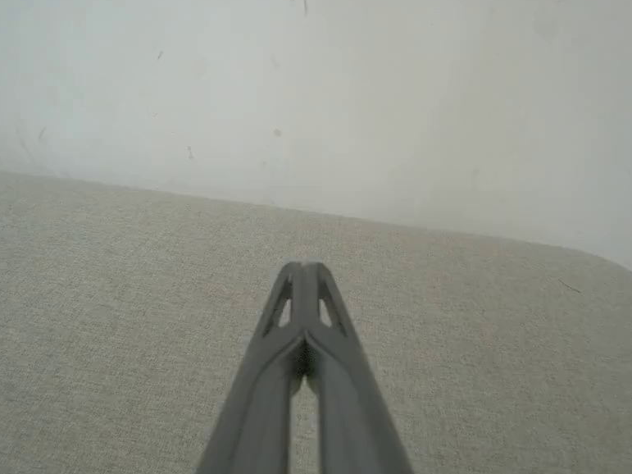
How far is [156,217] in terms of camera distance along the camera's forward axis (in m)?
0.402

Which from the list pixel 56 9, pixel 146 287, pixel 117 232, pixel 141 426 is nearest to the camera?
pixel 141 426

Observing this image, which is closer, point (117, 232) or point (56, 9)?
point (117, 232)

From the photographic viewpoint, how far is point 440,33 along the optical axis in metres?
0.441

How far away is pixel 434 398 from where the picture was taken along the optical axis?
0.857ft

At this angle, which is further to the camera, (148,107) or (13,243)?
(148,107)

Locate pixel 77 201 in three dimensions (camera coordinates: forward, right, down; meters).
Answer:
(0.416, -0.251, -0.037)

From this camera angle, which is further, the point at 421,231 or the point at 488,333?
the point at 421,231

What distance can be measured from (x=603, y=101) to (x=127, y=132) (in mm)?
604

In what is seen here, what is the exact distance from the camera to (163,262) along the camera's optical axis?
33.8 cm

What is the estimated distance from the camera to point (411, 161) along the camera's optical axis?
0.534 meters

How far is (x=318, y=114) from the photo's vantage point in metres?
0.511

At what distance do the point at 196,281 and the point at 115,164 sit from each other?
36.4 cm

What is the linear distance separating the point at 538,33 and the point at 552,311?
29.5 centimetres

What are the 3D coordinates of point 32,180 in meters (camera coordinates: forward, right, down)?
(0.453, -0.328, -0.065)

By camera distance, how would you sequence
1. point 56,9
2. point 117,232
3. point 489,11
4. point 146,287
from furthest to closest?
1. point 56,9
2. point 489,11
3. point 117,232
4. point 146,287

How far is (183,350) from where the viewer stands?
0.264 meters

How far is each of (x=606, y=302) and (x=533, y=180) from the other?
0.198 meters

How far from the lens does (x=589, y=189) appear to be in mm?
526

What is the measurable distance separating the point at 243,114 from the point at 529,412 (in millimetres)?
441

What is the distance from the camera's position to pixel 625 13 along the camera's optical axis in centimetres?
40.8

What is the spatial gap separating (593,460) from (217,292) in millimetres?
267

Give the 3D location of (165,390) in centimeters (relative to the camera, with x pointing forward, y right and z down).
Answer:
(24.0, -8.9, 9.1)
